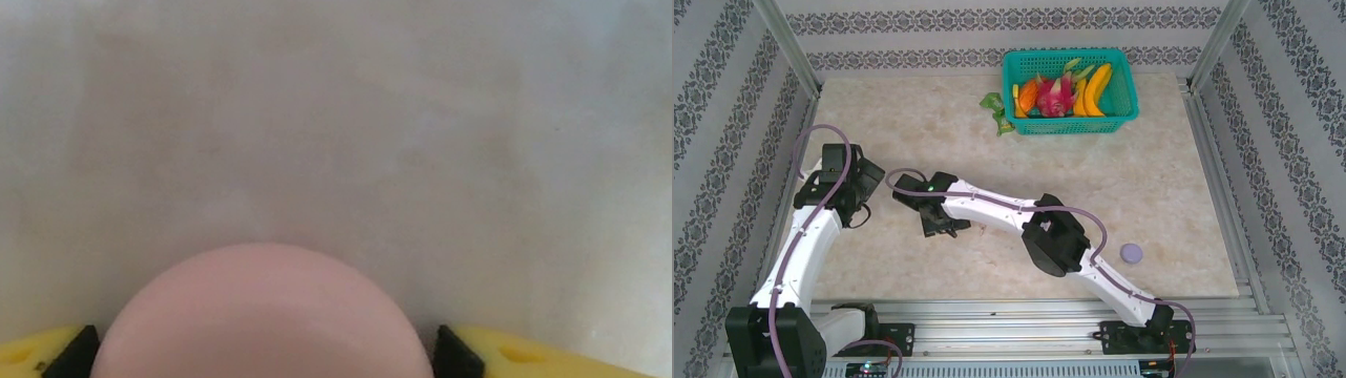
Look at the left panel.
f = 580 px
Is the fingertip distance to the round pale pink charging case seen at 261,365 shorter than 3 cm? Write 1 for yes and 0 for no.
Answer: 1
